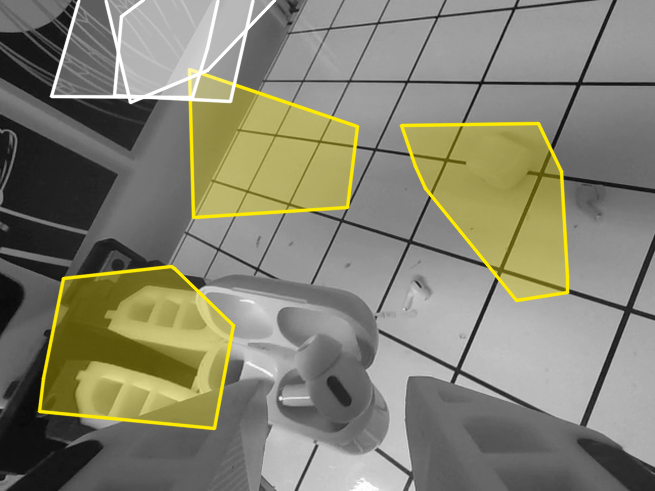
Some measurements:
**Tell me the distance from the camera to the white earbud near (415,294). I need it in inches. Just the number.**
16.2

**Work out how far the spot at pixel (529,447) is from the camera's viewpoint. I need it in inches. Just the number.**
2.5

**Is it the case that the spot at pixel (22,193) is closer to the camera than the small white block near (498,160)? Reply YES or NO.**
NO

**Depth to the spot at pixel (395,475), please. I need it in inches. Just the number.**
14.2

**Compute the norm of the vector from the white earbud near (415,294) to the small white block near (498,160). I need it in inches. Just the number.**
6.1

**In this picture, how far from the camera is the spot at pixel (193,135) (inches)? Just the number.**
28.8

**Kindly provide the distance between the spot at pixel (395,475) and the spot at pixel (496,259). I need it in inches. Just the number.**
8.6

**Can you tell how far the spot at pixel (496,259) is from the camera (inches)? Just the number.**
14.8

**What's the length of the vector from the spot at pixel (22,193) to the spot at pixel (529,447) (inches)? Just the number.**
27.7

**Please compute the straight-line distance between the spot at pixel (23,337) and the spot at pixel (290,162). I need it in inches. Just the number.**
18.8

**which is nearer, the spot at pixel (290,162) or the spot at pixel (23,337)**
spot at pixel (23,337)

